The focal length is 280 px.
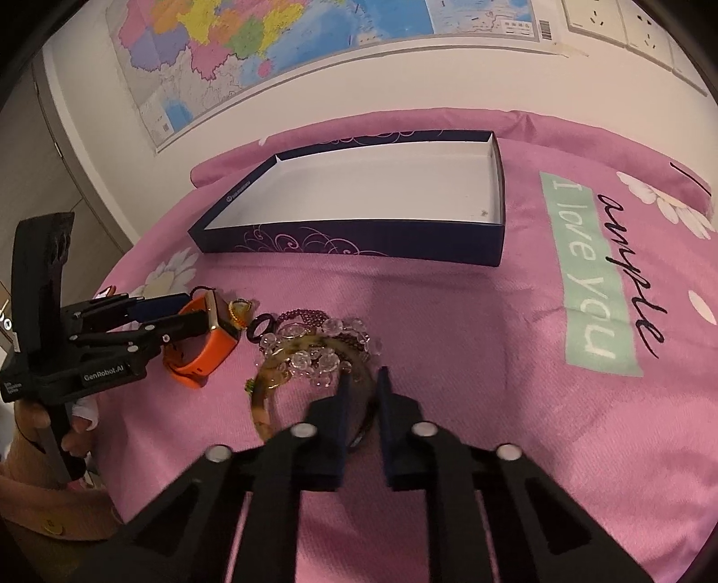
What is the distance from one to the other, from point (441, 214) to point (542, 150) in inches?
6.68

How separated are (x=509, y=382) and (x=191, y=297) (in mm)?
252

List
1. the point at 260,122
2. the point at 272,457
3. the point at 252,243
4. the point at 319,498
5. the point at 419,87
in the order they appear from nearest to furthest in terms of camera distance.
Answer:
the point at 272,457 → the point at 319,498 → the point at 252,243 → the point at 419,87 → the point at 260,122

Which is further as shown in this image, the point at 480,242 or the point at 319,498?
the point at 480,242

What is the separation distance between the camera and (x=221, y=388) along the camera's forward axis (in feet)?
0.49

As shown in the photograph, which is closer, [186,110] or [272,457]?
[272,457]

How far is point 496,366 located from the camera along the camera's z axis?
117 millimetres

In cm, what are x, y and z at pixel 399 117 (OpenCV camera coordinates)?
(5.3, -26.7, 31.0)

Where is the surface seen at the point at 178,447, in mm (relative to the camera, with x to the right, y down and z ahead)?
(-114, 86, 128)

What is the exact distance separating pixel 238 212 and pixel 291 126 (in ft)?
0.75

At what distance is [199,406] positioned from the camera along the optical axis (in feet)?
0.48

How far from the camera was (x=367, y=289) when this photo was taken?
0.17 m

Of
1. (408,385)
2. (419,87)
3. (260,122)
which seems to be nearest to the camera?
(408,385)

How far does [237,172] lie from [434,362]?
474 millimetres

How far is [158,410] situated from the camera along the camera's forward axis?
0.491ft

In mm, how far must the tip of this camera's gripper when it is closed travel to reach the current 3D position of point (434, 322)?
50

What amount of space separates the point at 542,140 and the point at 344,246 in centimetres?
29.6

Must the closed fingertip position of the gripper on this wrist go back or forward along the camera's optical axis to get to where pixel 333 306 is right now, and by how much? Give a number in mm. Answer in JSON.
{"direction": "forward", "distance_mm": 38}

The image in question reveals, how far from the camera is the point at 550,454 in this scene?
8.2 cm

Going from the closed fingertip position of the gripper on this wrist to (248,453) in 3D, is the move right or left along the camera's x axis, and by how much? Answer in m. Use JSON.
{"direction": "left", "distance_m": 0.034}

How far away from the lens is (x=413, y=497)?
0.297ft

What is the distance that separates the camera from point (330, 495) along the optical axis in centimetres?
9.9

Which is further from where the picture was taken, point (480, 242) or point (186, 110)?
point (186, 110)

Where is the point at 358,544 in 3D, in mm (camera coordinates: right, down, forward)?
(-1, 95, 81)

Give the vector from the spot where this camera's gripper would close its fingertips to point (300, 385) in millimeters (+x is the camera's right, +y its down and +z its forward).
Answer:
(-33, 3, 9)

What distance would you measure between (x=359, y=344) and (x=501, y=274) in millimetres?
93

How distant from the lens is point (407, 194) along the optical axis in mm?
226
